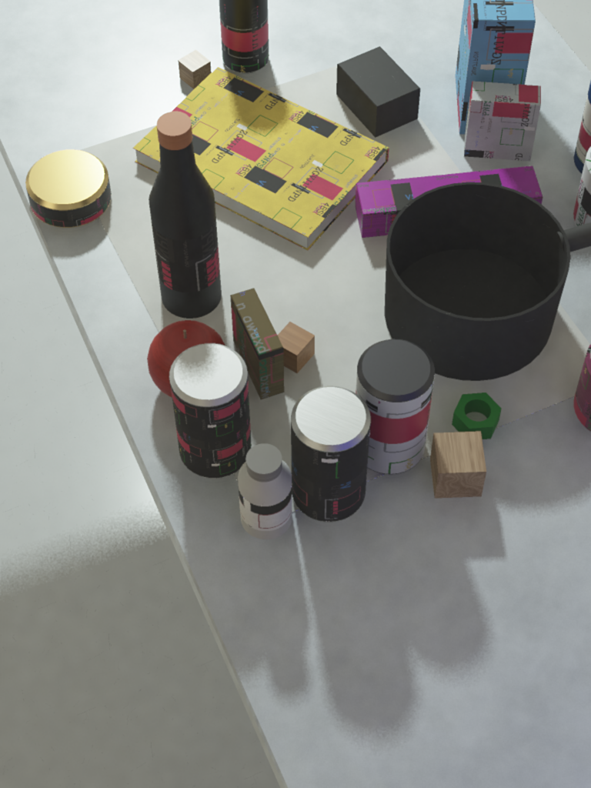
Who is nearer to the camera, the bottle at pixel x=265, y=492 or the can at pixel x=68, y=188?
the bottle
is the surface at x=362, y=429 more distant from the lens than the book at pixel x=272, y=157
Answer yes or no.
no
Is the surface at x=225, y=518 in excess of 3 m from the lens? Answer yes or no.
no
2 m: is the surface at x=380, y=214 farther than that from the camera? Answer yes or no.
no
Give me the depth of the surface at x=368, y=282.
approx. 1.39 m
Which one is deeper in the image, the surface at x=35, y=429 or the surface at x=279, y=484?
the surface at x=35, y=429
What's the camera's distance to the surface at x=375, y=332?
approx. 1.35 m
